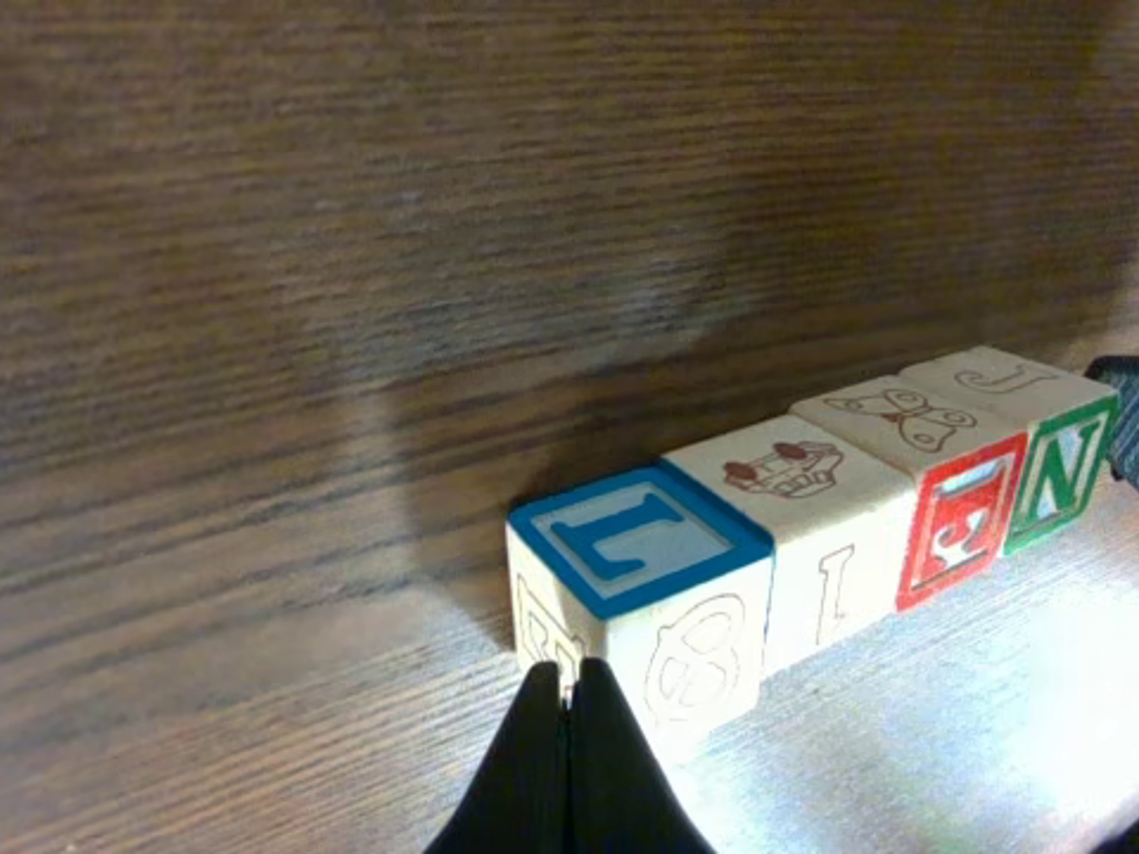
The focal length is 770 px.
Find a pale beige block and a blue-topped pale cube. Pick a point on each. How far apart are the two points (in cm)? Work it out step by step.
Pale beige block: at (819, 494), depth ~ 12.1 cm
Blue-topped pale cube: at (639, 558), depth ~ 11.1 cm
Difference across the image ~ 3.0 cm
Depth difference = 12.1 - 11.1 = 1.0 cm
Straight-line distance = sqrt(difference across the image**2 + depth difference**2) = sqrt(3.0**2 + 1.0**2) = 3.2 cm
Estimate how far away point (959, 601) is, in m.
0.217
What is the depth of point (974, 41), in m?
0.137
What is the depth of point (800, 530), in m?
0.115
